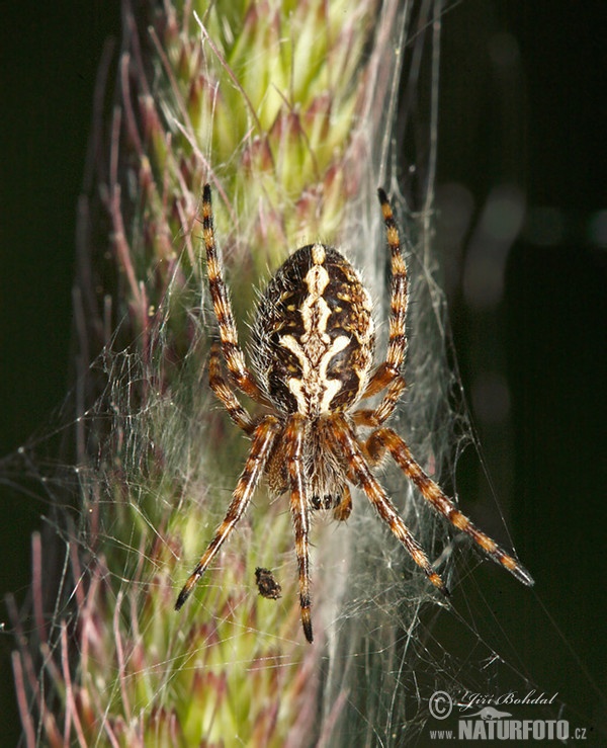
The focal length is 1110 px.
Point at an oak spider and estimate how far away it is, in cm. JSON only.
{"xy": [321, 399], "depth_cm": 6.3}
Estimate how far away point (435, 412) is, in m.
0.078
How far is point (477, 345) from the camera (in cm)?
8.0
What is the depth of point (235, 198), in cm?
6.0
